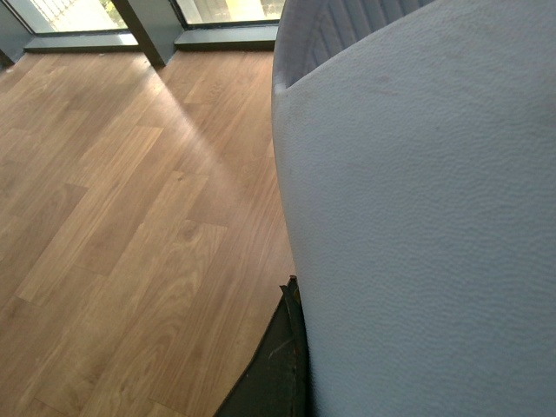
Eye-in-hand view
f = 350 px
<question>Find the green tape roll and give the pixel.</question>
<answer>Not in this picture.</answer>
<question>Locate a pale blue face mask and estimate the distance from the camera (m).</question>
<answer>No pale blue face mask in view.</answer>
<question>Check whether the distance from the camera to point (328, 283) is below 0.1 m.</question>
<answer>Yep.</answer>
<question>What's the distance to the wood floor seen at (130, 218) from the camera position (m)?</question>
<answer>0.868 m.</answer>
